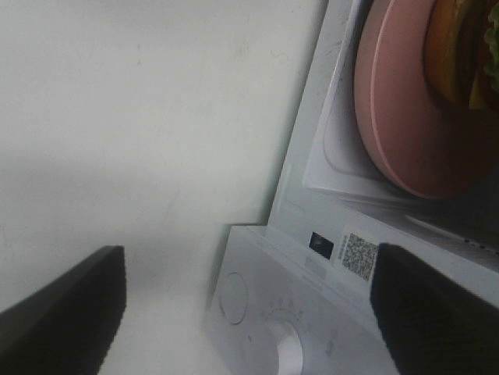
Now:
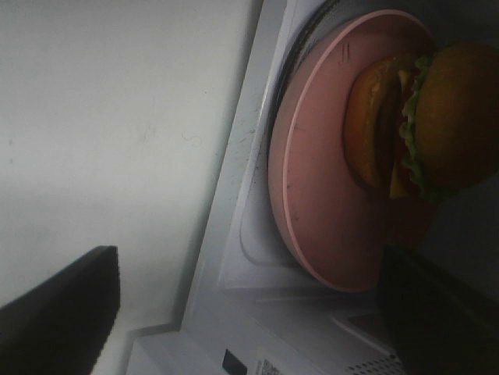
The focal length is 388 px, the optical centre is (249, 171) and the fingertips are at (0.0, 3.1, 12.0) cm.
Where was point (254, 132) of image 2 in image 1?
[341, 44]
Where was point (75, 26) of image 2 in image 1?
out of view
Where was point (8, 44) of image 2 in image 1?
out of view
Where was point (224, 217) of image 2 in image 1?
[310, 124]
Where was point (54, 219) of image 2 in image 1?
[169, 118]
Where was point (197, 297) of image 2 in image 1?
[284, 194]
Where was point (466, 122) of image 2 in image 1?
out of view
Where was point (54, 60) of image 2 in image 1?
out of view
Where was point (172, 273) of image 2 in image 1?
[259, 182]
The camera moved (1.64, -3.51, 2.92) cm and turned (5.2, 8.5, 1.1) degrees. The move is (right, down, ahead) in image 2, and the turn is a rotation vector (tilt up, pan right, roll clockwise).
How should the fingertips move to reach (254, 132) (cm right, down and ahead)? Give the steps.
Match in image 1: (341, 44)
Lens distortion: small
Corrected for the turn = (341, 44) rotated by (-5.2, -8.5, -1.1) degrees = (278, 83)
Parallax in y = 83 - 132 = -49 px
Pixels from centre = 83 - 171 = -88 px
Depth = (focal length * move down - pixels from centre * move ahead) / parallax = (388 * (-3.51) - (-88) * 2.92) / (-49) = (-1361.88 - (-256.96)) / (-49) = -1104.92 / (-49) = 22.5 cm
Right of the camera = (x - centre x) * depth / focal length = (254 - 249) * 22.5 / 388 = 0.3 cm
Down from the camera = (y - centre y) * depth / focal length = (132 - 171) * 22.5 / 388 = -2.3 cm
Offset = (right, down, depth) - fingertips = (0.3, -2.3, 22.5) - (0.0, 3.1, 12.0) = (0.3, -5.4, 10.5) cm
If I closed now, would that point be between the fingertips? no
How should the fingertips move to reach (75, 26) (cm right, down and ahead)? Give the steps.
Match in image 1: out of view, so can't triangulate
Depth ≈ 21.5 cm
Right of the camera ≈ -9.5 cm
Down from the camera ≈ -7.9 cm
Offset = (right, down, depth) - fingertips = (-9.5, -7.9, 21.5) - (0.0, 3.1, 12.0) = (-9.5, -11.0, 9.5) cm
If I closed now, would that point be between the fingertips? no
